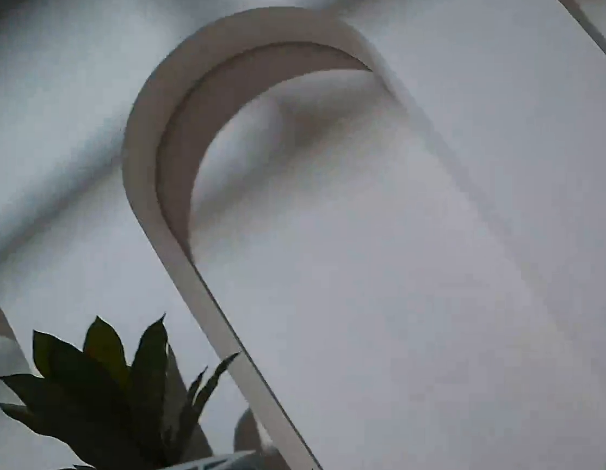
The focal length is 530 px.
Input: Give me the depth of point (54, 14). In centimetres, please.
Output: 181.0 centimetres, roughly.
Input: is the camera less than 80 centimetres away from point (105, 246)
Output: Nope
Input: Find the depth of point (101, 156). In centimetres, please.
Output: 161.4 centimetres or so.
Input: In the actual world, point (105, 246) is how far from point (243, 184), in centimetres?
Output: I get 42.7 centimetres.
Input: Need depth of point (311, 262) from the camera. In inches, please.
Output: Around 62.2 inches.
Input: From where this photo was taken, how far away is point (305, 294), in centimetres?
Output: Roughly 156.3 centimetres from the viewpoint.
